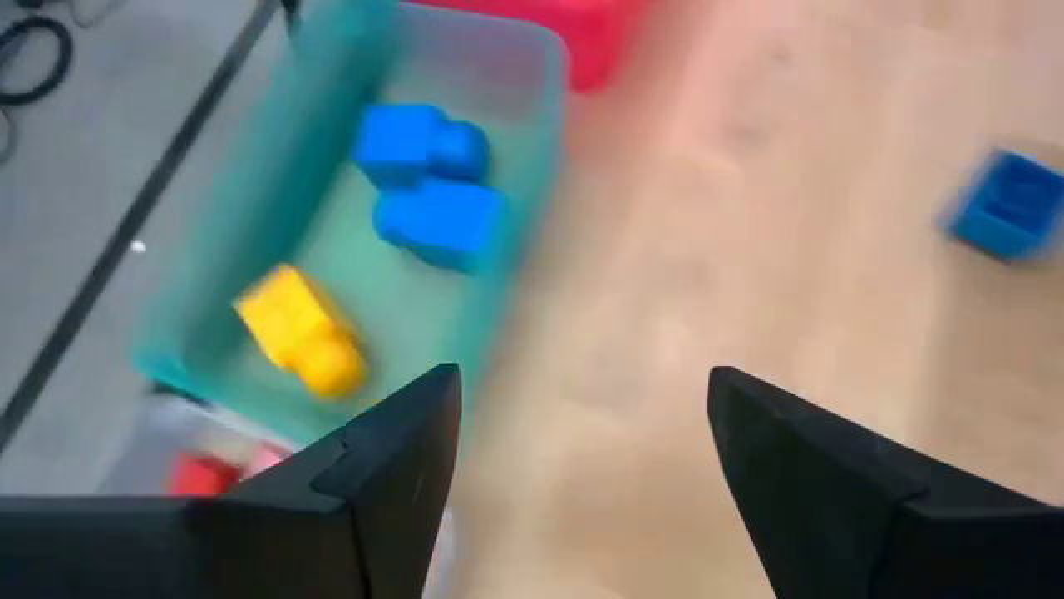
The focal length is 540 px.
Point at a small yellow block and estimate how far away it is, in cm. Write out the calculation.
Location: (305, 335)
Endpoints: (259, 281), (349, 391)
Size in the image = sqrt((349 - 259)^2 + (391 - 281)^2) = 142 px
True size: about 6.4 cm
Distance = focal length * true size / size in the image = 540 * 6.4 / 142 = 24.3 cm
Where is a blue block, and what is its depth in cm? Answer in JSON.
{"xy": [1006, 215], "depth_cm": 21.2}
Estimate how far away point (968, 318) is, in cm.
22.2
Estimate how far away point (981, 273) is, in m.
0.23
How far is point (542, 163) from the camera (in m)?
0.26
